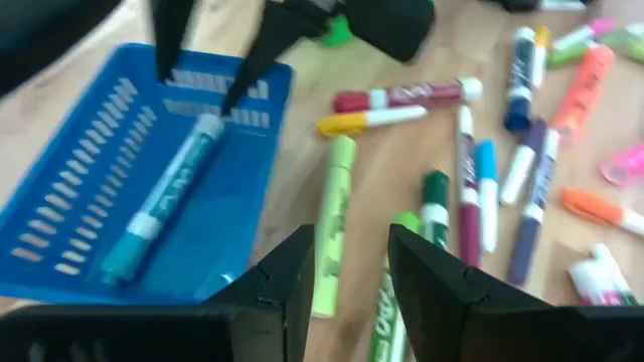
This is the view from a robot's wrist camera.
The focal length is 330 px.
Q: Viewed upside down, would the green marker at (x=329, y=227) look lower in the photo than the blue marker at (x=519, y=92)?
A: No
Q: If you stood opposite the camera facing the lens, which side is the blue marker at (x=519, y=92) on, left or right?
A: Left
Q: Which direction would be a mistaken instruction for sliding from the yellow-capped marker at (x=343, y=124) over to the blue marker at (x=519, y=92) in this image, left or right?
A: Left
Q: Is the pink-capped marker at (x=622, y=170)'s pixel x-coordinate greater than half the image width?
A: Yes
